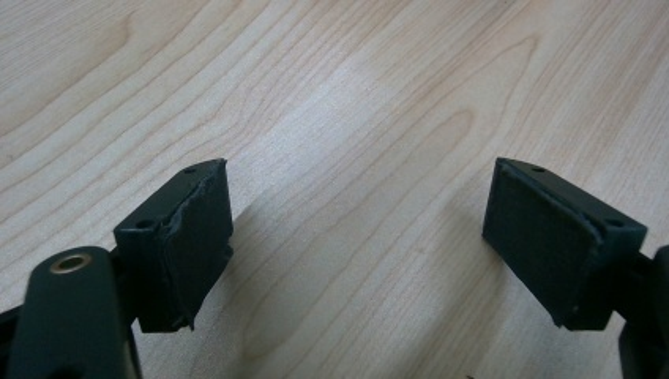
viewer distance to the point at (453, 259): 4 inches.
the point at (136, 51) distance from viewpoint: 5 inches.
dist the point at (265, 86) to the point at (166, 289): 3 inches.
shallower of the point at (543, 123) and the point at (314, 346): The point at (314, 346).
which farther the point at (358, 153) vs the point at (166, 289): The point at (358, 153).
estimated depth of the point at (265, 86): 5 inches.
